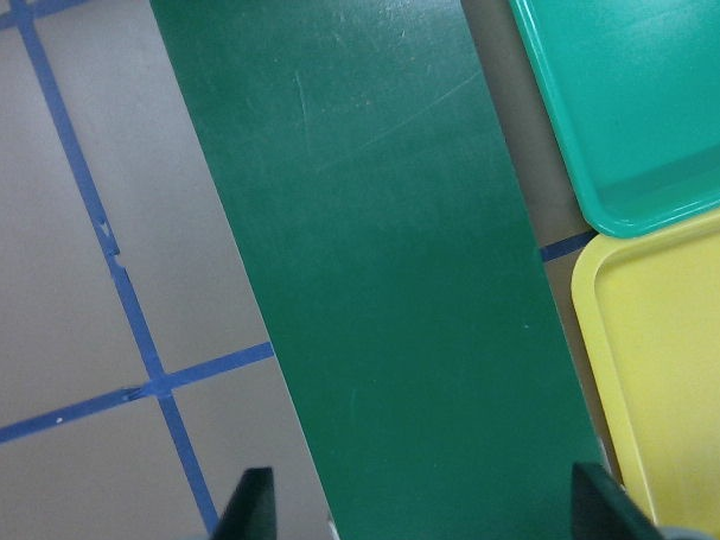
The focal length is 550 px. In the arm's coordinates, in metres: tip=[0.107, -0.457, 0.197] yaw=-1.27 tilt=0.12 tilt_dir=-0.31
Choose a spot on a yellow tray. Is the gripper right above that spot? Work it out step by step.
Yellow tray: at (666, 299)
Spot straight below the gripper: (386, 391)
Error right in the image ~ 0.190 m
Error up in the image ~ 0.042 m
Image right, in the arm's axes = (cos(yaw), sin(yaw)) = (cos(-1.27), sin(-1.27)) = (0.296, -0.955)
Image up, in the arm's axes = (-sin(yaw), cos(yaw)) = (0.955, 0.296)
Move = error right * image right + error up * image up = 0.190 * (0.296, -0.955) + 0.042 * (0.955, 0.296) = (0.096, -0.169) m
New position = tip + move = (0.107, -0.457) + (0.096, -0.169) = (0.203, -0.626) m
Distance to move = sqrt(0.096**2 + (-0.169)**2) = 0.194 m
Lined up (within 0.02 m)? 0.194 >= 0.02, so no
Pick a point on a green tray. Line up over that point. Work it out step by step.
Green tray: at (647, 82)
Spot straight below the gripper: (386, 391)
Error right in the image ~ 0.172 m
Error up in the image ~ 0.180 m
Image right, in the arm's axes = (cos(yaw), sin(yaw)) = (cos(-1.27), sin(-1.27)) = (0.296, -0.955)
Image up, in the arm's axes = (-sin(yaw), cos(yaw)) = (0.955, 0.296)
Move = error right * image right + error up * image up = 0.172 * (0.296, -0.955) + 0.180 * (0.955, 0.296) = (0.223, -0.111) m
New position = tip + move = (0.107, -0.457) + (0.223, -0.111) = (0.330, -0.568) m
Distance to move = sqrt(0.223**2 + (-0.111)**2) = 0.249 m
Lined up before moving (within 0.02 m)? 0.249 >= 0.02, so no
